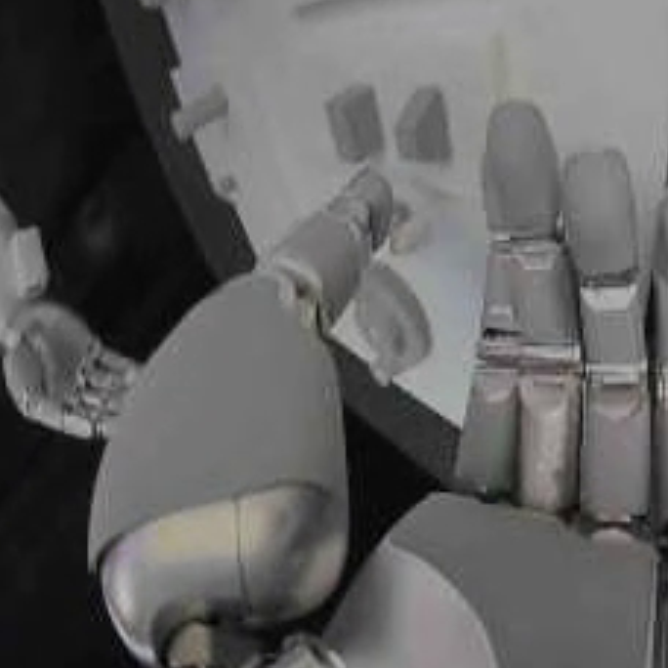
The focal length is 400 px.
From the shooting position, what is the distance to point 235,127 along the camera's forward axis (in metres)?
0.266

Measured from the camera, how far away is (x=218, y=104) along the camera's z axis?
0.249 meters

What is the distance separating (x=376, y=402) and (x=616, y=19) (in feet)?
1.156

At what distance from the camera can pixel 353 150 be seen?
0.151 meters

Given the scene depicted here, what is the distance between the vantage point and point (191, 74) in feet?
0.987

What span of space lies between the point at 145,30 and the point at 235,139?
25.5 centimetres

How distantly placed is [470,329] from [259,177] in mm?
175

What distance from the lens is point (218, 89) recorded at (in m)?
0.249

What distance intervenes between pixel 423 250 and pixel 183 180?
49.6 centimetres

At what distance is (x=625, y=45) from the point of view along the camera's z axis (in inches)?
2.81

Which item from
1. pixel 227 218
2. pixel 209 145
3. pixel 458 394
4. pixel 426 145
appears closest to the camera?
pixel 426 145

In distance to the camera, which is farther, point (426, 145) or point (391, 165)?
point (391, 165)

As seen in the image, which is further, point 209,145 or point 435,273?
point 209,145

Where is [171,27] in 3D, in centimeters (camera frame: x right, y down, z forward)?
(-16.0, -21.0, 31.0)

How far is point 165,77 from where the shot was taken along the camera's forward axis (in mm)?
405

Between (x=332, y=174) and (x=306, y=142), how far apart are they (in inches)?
0.92

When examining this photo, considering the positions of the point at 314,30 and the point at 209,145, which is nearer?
the point at 314,30

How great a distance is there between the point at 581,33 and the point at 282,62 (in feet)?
0.531

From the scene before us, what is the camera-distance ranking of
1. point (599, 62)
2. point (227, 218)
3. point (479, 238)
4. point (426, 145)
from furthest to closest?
1. point (227, 218)
2. point (479, 238)
3. point (426, 145)
4. point (599, 62)

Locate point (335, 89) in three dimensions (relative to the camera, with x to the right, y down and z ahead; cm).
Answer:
(-0.3, -8.8, 16.9)

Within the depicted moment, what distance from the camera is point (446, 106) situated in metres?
0.123

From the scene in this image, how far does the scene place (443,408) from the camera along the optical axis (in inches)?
10.88

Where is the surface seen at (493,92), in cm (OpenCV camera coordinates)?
(4.7, -6.0, 10.6)
